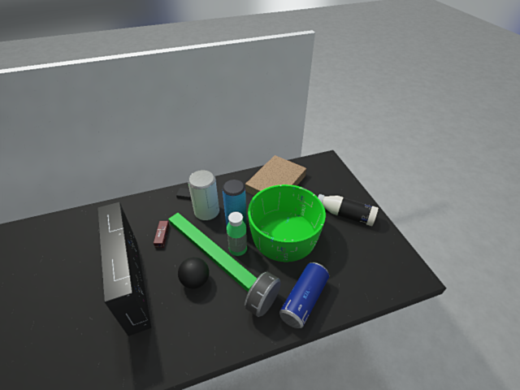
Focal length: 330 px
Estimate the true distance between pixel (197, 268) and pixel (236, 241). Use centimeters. 10.7cm
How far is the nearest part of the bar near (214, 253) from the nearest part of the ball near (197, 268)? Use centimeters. 2.8cm
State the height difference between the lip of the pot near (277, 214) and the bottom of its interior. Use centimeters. 8.7cm
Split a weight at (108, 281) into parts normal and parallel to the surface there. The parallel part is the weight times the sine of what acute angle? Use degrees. 0 degrees
